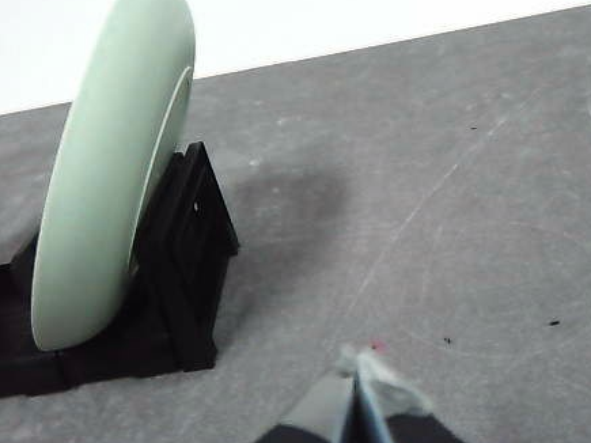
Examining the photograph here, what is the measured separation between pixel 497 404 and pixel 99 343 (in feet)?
0.650

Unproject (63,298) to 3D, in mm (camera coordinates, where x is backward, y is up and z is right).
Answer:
(-258, -31, -93)

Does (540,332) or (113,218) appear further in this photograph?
(540,332)

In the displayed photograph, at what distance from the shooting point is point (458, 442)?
0.089 metres

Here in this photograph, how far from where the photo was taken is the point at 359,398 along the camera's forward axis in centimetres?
10.9

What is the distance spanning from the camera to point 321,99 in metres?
0.619

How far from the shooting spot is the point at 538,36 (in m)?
0.639

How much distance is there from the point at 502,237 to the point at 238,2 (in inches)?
19.23

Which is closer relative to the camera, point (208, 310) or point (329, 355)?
point (329, 355)

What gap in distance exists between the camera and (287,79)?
697 mm

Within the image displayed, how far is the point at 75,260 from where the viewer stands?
0.813ft

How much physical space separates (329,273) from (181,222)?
96mm

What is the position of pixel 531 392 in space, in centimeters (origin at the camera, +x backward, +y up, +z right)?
(-25.6, -7.4, 10.3)

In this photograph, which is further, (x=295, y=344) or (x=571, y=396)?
(x=295, y=344)

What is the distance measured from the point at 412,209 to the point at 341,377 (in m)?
0.304

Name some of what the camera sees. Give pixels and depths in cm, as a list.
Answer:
- green plate (110,156): 24.3 cm

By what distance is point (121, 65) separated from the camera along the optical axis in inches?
9.73

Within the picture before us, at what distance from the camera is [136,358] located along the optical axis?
12.70 inches
